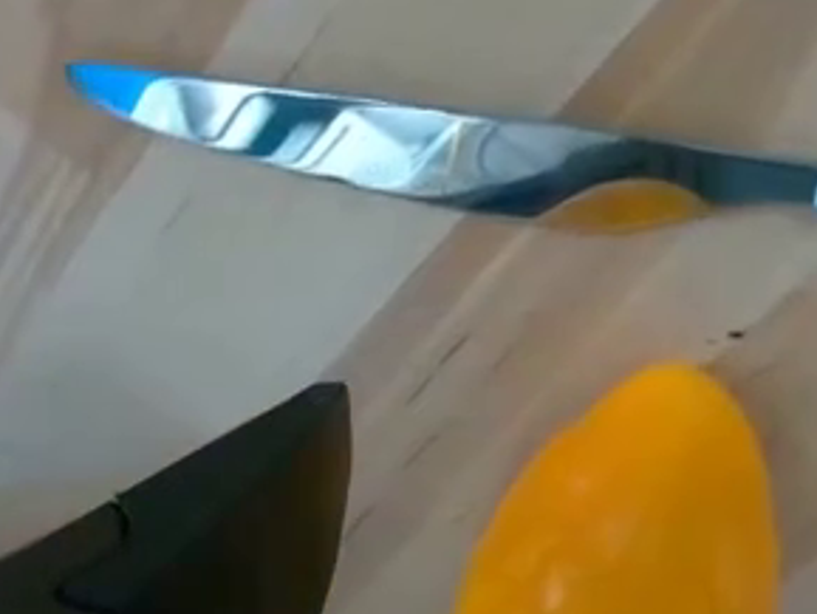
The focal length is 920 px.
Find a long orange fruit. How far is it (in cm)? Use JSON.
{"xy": [609, 564], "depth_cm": 12.5}
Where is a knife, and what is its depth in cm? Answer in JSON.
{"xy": [744, 185], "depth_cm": 13.9}
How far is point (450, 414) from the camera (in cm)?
16.3
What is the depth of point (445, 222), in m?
0.147
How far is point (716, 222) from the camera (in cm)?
14.5
